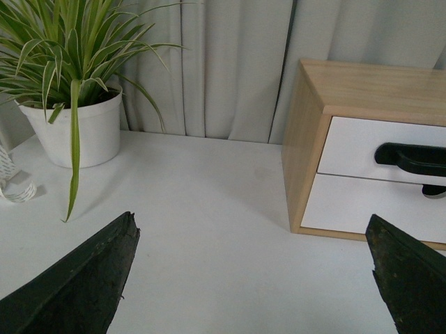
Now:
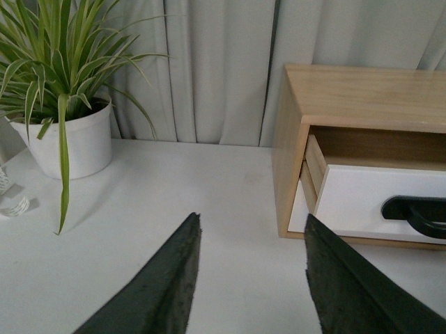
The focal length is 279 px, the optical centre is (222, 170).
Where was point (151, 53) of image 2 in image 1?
[165, 43]
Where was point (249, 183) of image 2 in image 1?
[259, 178]
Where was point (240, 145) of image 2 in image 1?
[249, 141]
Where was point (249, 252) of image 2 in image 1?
[260, 246]
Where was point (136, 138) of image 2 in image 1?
[144, 130]
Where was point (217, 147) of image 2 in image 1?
[227, 142]
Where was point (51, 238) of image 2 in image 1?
[58, 225]
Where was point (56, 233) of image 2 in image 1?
[64, 220]
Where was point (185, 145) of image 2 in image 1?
[194, 139]
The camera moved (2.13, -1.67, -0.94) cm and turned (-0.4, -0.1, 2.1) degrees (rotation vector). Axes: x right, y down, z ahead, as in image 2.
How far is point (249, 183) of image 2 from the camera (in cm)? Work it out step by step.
Same point in image 1: (259, 178)
Lens distortion: small
Corrected for the turn = (259, 178) rotated by (0.4, 0.1, -2.1) degrees = (260, 175)
Disparity in x = 260 - 249 = 11 px
Pixels from centre = 260 - 222 = 38 px
Depth = (focal length × move right - pixels from centre × move ahead) / disparity = (279 × 2.13 - 38 × (-0.94)) / 11 = (594.27 - (-35.72)) / 11 = 629.99 / 11 = 57.3 cm
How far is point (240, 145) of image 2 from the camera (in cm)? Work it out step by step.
Same point in image 1: (249, 141)
Lens distortion: small
Corrected for the turn = (249, 141) rotated by (0.4, 0.1, -2.1) degrees = (248, 138)
Disparity in x = 248 - 240 = 8 px, too small to triangulate
Depth ≈ 70.4 cm
